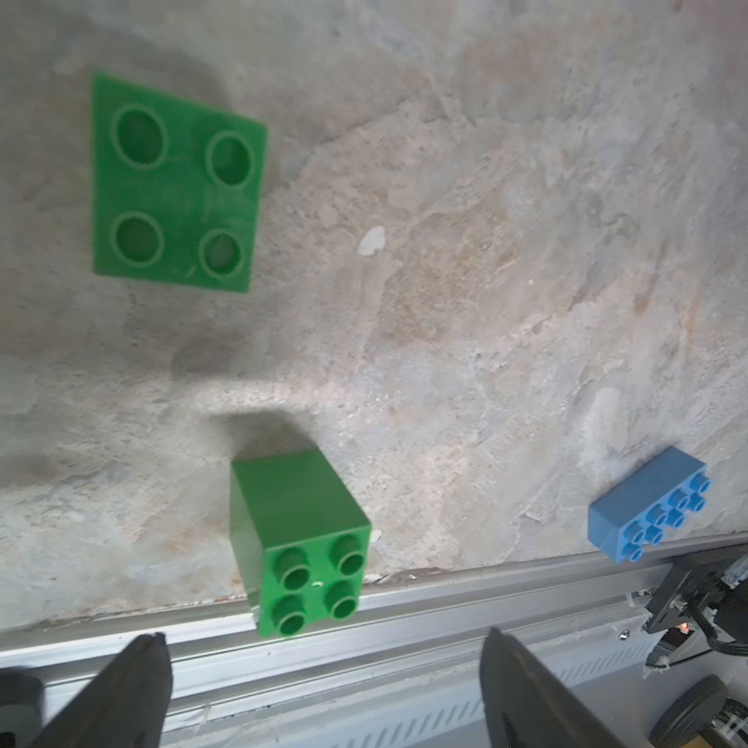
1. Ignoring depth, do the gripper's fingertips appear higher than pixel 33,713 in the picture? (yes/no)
Yes.
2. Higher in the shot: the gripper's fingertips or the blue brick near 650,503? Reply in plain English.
In the shot, the blue brick near 650,503 appears higher than the gripper's fingertips.
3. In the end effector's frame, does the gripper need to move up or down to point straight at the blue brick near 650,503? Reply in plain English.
Move down.
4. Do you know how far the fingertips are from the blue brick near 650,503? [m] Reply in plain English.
Distance is 0.222 meters.
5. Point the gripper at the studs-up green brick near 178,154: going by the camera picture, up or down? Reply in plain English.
That's a move up.
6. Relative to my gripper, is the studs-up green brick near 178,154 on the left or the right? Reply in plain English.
Left, judging by the image.
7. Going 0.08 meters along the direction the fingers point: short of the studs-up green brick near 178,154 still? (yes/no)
No.
